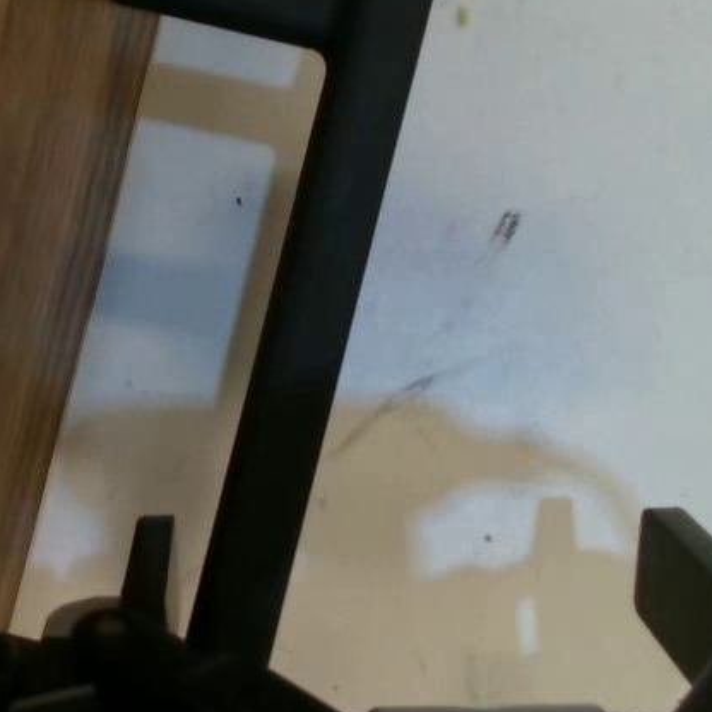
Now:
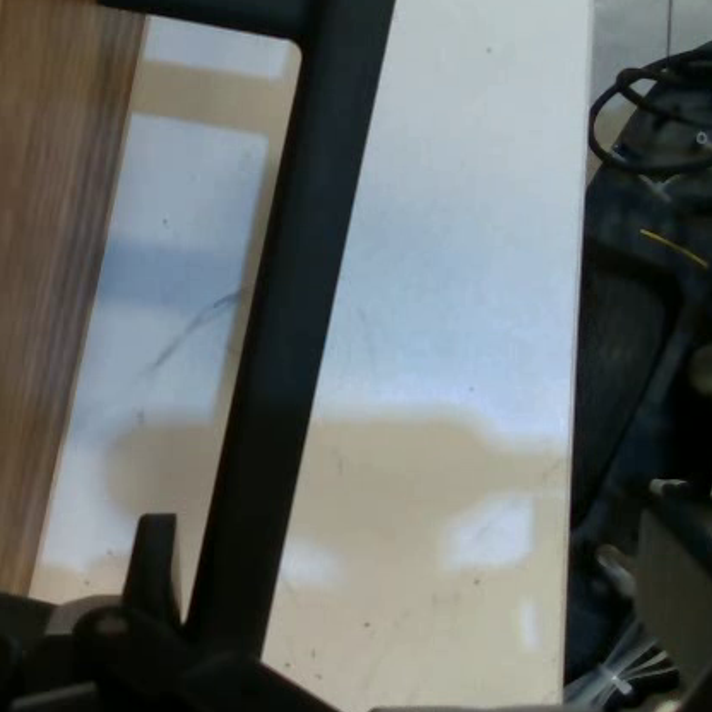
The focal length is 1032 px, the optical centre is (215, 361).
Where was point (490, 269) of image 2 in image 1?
[710, 367]
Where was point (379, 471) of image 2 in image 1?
[581, 576]
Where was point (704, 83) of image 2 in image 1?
out of view
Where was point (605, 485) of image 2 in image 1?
hidden
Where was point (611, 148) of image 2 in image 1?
hidden
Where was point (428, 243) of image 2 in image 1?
[645, 335]
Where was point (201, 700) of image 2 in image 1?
on the gripper
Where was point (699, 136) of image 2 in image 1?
out of view
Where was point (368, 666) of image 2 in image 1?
out of view
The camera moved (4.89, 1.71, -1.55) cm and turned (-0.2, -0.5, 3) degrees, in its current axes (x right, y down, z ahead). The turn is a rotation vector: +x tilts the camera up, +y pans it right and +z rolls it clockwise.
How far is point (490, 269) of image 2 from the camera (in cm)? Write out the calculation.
In image 1: (710, 367)
Lens distortion: small
With the camera's turn undone = (710, 367) rotated by (0.2, 0.5, -3) degrees = (721, 337)
Parallax in x = 721 - 490 = 231 px
Pixels from centre = 721 - 215 = 506 px
Depth = (focal length * move right - pixels from centre * move ahead) / parallax = (1032 * 4.89 - 506 * (-1.55)) / 231 = (5046.48 - (-784.3)) / 231 = 5830.78 / 231 = 25.2 cm
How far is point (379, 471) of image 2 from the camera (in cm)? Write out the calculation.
In image 1: (581, 576)
Lens distortion: small
With the camera's turn undone = (581, 576) rotated by (0.2, 0.5, -3) degrees = (602, 553)
Parallax in x = 602 - 379 = 223 px
Pixels from centre = 602 - 215 = 387 px
Depth = (focal length * move right - pixels from centre * move ahead) / parallax = (1032 * 4.89 - 387 * (-1.55)) / 223 = (5046.48 - (-599.85)) / 223 = 5646.33 / 223 = 25.3 cm
